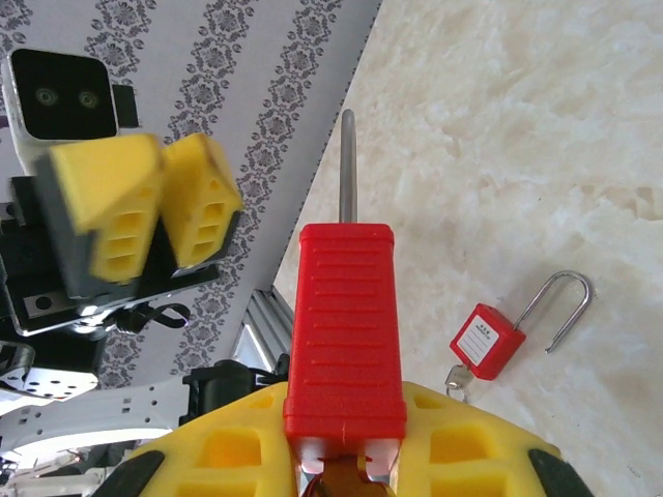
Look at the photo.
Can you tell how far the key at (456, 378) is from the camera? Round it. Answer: Approximately 34 cm.
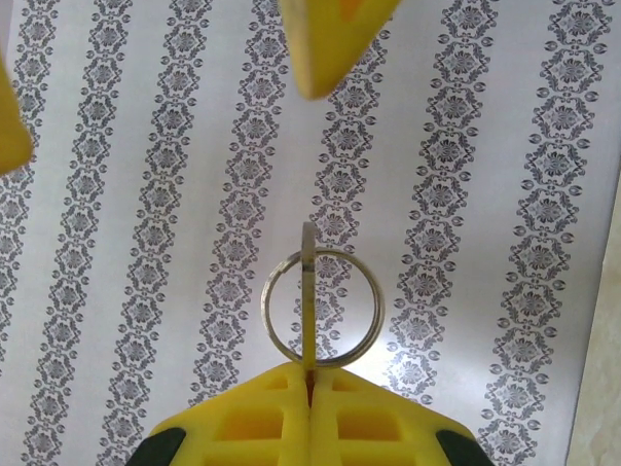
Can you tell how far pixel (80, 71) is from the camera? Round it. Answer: Approximately 66 cm.
